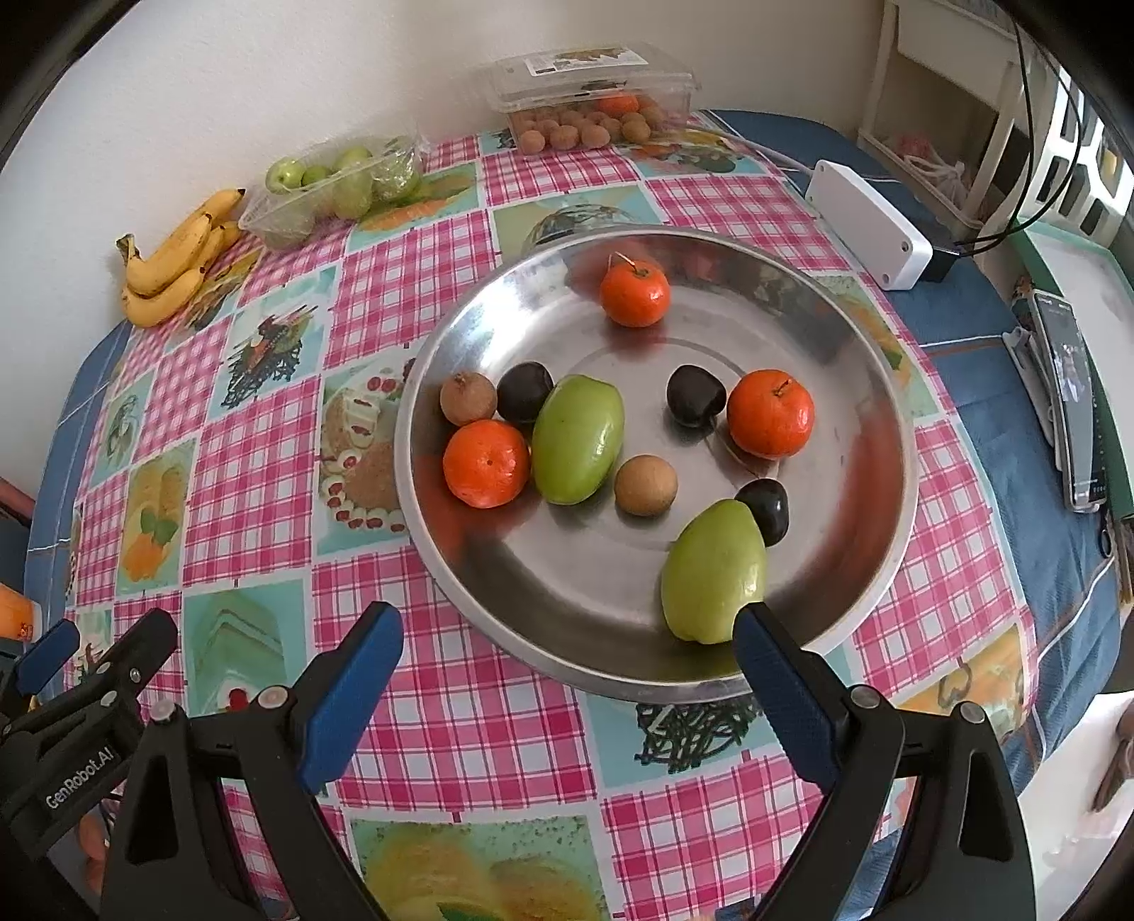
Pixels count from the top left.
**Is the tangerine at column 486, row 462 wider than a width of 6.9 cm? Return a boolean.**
false

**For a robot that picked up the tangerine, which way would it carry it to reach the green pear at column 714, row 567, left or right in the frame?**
right

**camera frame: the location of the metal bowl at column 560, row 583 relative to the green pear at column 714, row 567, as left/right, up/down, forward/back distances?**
5.3 cm left, 1.2 cm down and 3.6 cm forward

